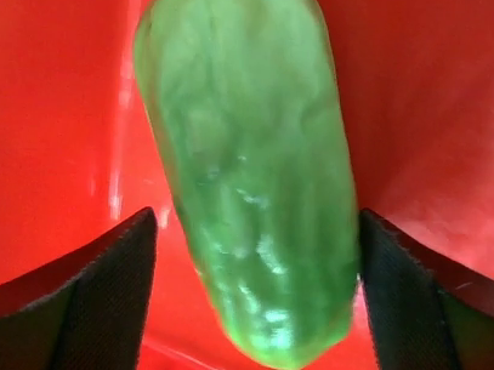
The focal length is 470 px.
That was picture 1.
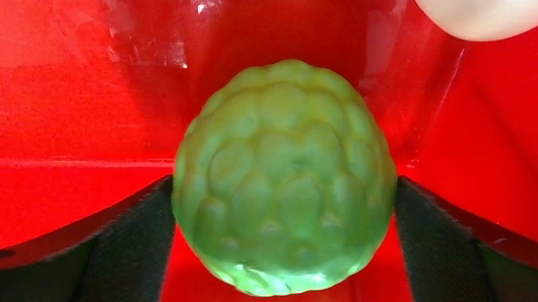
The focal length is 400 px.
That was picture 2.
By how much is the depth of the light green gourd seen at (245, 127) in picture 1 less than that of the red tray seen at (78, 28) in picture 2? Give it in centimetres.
3.3cm.
